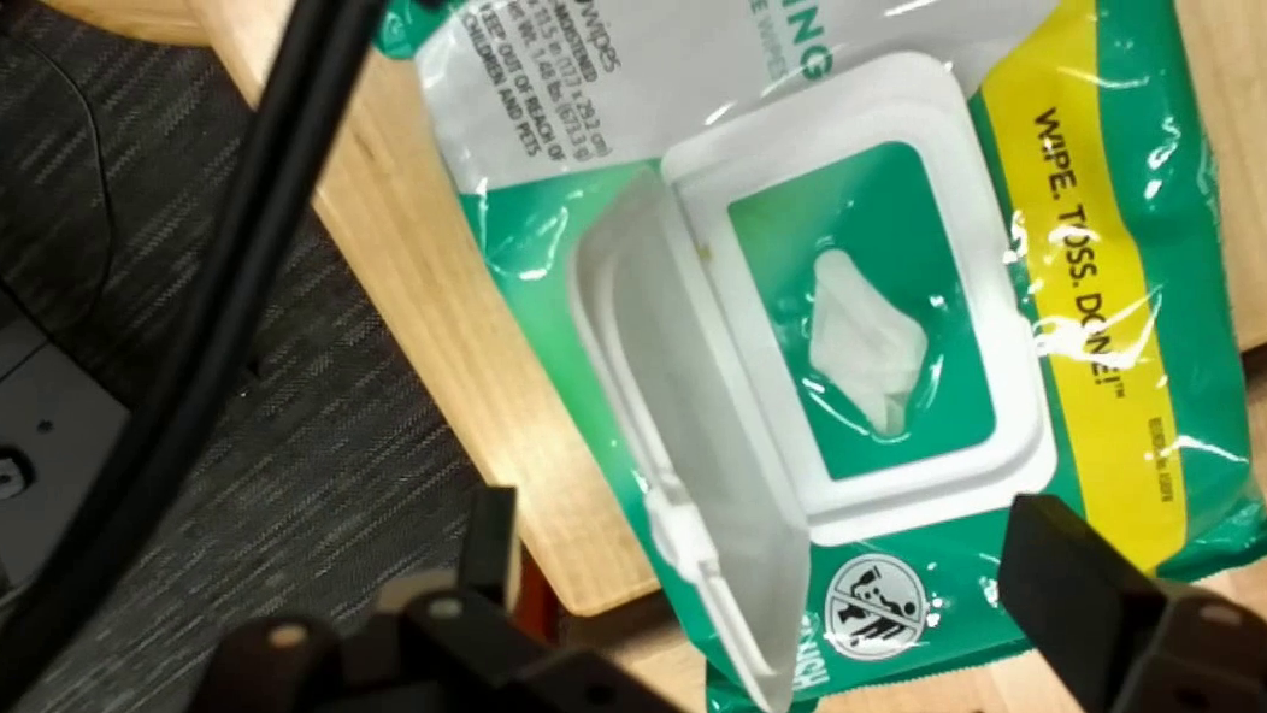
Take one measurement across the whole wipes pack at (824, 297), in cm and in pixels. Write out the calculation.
Real span: about 15.3 cm
Edges: (546, 369), (1217, 197)
Span in the image = sqrt((1217 - 546)^2 + (369 - 197)^2) = 693 px
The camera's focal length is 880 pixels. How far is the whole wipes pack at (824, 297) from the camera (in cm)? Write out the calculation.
Distance from the camera = focal length * real span / span in the image = 880 * 15.3 / 693 = 19.4 cm
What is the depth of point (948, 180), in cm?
18.4
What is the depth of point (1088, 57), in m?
0.175
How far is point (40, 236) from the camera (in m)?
1.230
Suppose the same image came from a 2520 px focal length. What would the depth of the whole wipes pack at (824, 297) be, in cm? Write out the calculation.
Distance from the camera = focal length * real span / span in the image = 2520 * 15.3 / 693 = 55.6 cm
